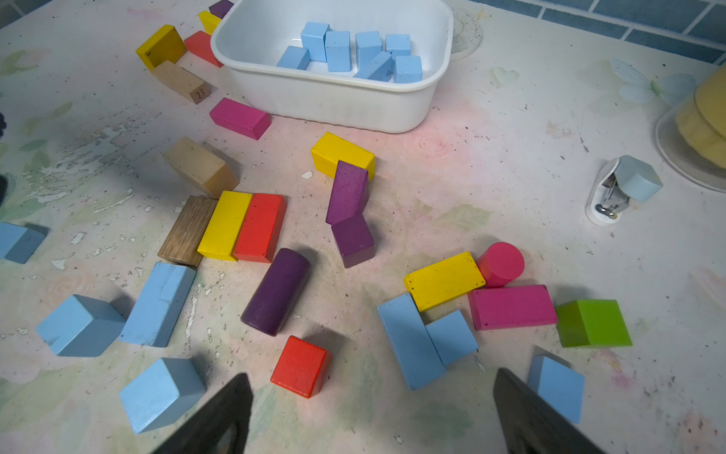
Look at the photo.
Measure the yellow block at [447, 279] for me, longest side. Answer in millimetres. 60 mm.
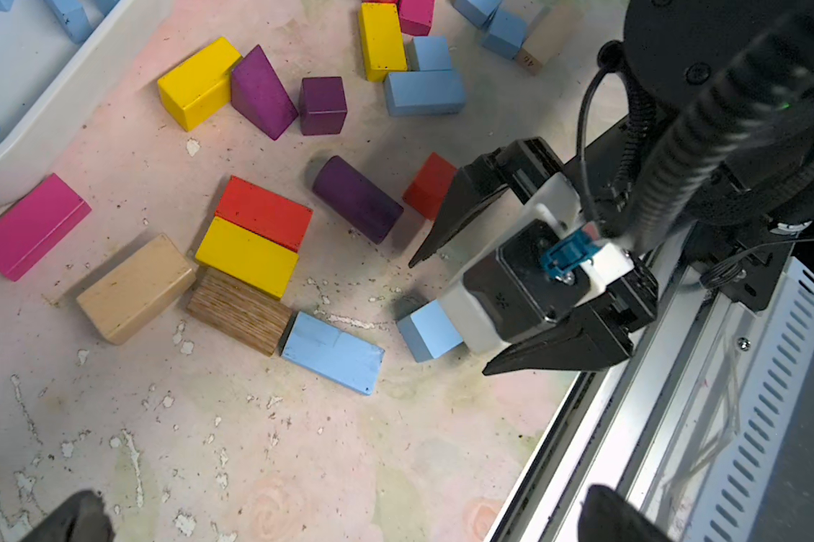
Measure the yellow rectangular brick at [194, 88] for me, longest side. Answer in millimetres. 60 mm.
